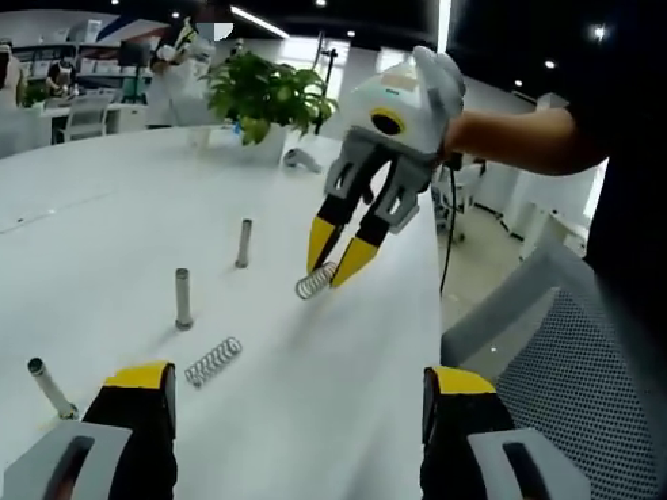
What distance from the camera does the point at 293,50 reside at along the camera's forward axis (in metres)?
4.403

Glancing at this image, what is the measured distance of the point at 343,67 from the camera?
4420 millimetres

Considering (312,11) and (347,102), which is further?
(312,11)

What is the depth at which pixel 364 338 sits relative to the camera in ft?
0.894

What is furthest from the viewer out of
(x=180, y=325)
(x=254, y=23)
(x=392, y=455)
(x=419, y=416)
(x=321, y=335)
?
(x=254, y=23)

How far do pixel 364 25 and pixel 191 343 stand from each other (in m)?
5.232

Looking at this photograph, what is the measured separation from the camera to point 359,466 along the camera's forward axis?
152 mm

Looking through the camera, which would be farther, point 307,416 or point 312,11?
point 312,11

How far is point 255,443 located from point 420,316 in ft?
0.776

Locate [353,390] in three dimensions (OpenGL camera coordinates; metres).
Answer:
(0.018, -0.114, -0.213)

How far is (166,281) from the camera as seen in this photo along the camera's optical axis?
0.861 ft

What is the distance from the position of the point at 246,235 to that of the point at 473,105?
5356 mm

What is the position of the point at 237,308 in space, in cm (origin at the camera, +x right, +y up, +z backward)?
(-9.2, -5.7, -26.3)

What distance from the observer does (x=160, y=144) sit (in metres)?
0.798

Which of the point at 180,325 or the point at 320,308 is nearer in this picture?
the point at 180,325

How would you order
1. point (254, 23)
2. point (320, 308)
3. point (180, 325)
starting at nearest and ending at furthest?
point (180, 325) < point (320, 308) < point (254, 23)

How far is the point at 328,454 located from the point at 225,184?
1.769 ft

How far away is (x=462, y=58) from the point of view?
367.6cm

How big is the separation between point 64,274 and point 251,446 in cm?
26.4

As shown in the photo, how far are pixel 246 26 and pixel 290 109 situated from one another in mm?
5430

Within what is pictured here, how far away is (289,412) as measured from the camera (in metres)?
0.181

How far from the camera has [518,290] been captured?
25.1cm

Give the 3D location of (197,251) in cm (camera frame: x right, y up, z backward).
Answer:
(-16.7, -0.3, -32.6)
